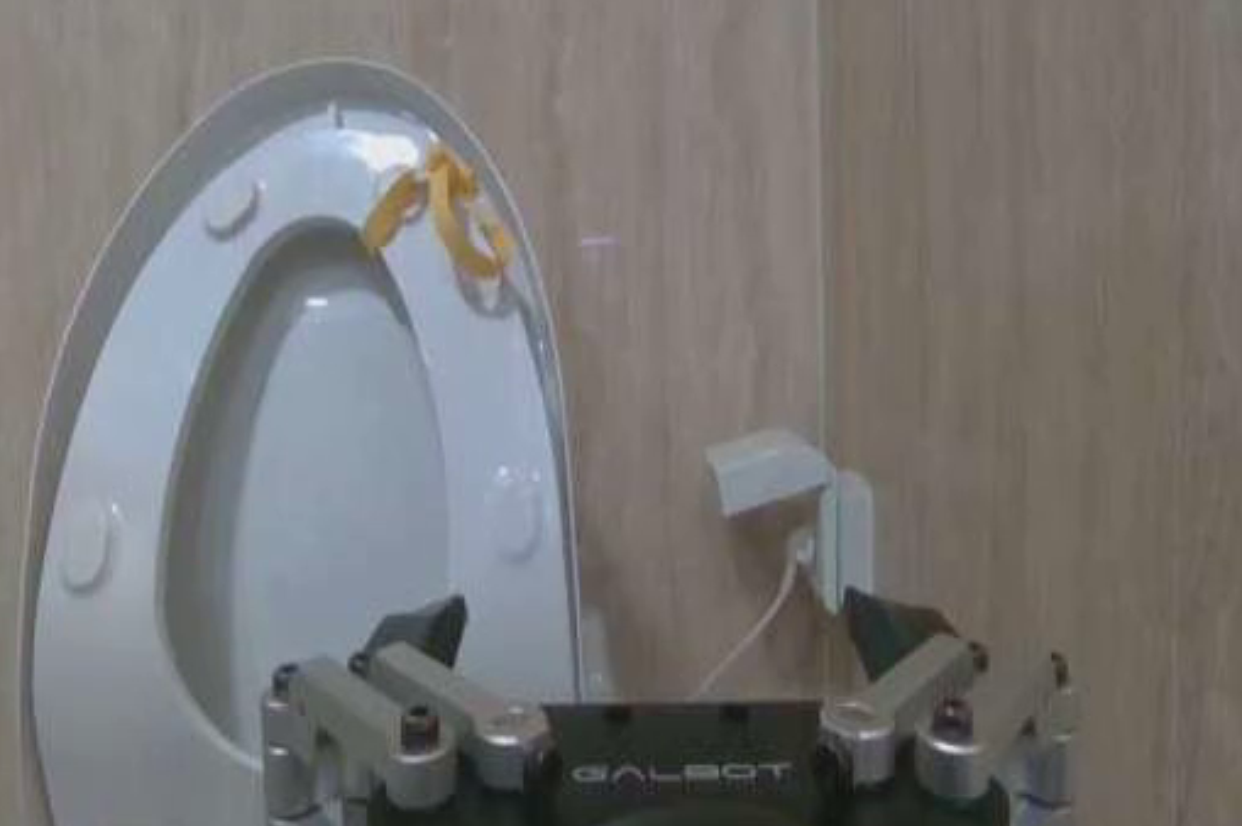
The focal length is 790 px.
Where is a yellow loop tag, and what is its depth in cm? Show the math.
Position in the image: (443, 186)
Opposite edges: (393, 183), (488, 278)
Size in pixels = √((488 − 393)² + (278 − 183)²) = 134 px
Actual size ≈ 9.7 cm
Depth = focal length × actual size ÷ size in pixels = 790 × 9.7 ÷ 134 = 57.2 cm
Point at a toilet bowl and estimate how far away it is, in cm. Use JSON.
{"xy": [304, 431], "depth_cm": 62.5}
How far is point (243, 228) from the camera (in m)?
0.599
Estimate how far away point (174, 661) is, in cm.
54.9
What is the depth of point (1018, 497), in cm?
52.6
